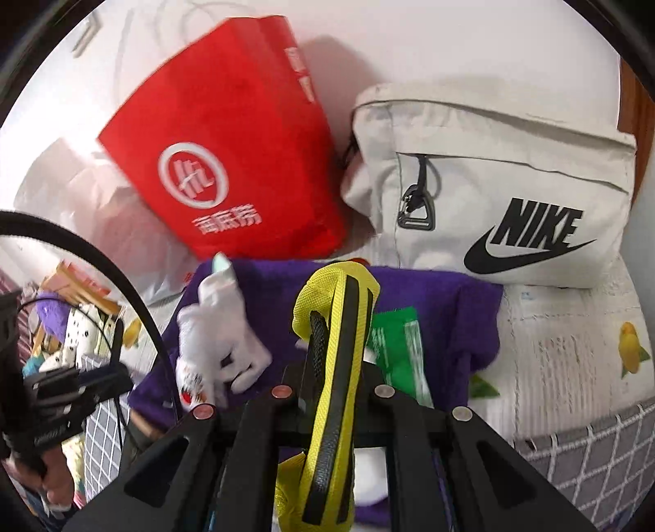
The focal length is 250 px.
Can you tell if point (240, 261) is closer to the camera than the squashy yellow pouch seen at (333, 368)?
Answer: No
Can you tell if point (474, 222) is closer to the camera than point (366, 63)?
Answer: Yes
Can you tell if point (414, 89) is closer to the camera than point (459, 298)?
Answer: Yes
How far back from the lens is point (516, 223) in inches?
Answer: Around 6 inches.
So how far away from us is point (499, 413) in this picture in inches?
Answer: Point (499, 413) sits about 6 inches away.
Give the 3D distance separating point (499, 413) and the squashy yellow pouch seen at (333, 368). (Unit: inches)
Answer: Straight line: 7 inches.
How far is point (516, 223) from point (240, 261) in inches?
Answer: It comes to 12 inches.
